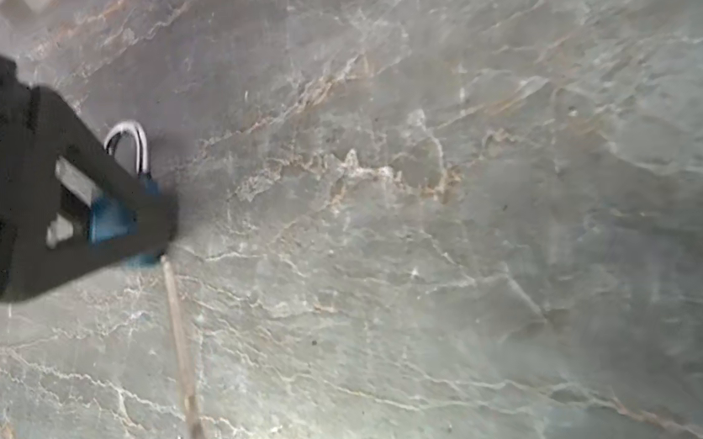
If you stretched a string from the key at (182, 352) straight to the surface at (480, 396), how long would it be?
0.106 m

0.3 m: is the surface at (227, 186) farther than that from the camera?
No

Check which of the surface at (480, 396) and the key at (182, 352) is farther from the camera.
The key at (182, 352)

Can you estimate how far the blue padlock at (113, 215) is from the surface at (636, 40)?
0.179 m

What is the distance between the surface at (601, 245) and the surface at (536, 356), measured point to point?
0.032 m

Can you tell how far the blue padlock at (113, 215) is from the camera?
0.214 m

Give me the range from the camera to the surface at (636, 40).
0.170 m

